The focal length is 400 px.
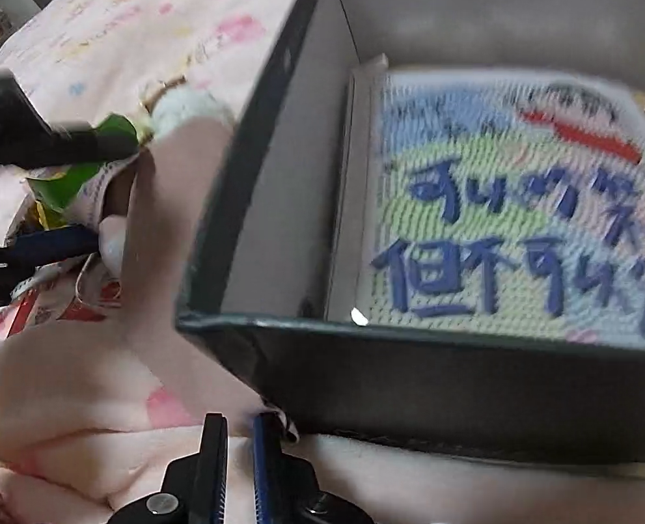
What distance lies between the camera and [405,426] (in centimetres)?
10.2

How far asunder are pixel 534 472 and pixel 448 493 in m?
0.029

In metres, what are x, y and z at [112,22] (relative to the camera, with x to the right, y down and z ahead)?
(-0.236, -0.312, 0.387)

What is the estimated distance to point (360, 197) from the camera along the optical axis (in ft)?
0.534

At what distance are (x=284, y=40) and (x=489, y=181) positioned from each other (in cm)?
9.3

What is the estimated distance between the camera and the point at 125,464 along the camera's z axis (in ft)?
0.442

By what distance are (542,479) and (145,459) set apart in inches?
5.76

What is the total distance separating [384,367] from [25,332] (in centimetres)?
22.0

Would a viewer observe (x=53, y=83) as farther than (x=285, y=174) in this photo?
Yes

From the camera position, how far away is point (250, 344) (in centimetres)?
6.9

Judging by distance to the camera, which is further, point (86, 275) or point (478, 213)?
point (86, 275)

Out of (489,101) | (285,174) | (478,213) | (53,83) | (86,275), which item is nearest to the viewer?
(285,174)

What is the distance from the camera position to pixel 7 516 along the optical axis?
0.410 ft

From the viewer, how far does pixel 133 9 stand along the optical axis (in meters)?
0.389

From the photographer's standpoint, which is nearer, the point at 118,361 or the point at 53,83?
the point at 118,361

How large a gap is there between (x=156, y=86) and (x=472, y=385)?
0.373 m

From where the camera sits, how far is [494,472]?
104 millimetres

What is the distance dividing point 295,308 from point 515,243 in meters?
0.083

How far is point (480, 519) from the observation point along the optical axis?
0.095 m

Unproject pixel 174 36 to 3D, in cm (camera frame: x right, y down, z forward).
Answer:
(-14.6, -25.7, 37.4)

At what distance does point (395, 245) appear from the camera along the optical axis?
14.7 centimetres

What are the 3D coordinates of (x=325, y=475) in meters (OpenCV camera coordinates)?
(0.003, 0.069, 0.118)

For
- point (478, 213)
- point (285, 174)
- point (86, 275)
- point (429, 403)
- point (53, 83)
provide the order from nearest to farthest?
point (429, 403) → point (285, 174) → point (478, 213) → point (86, 275) → point (53, 83)
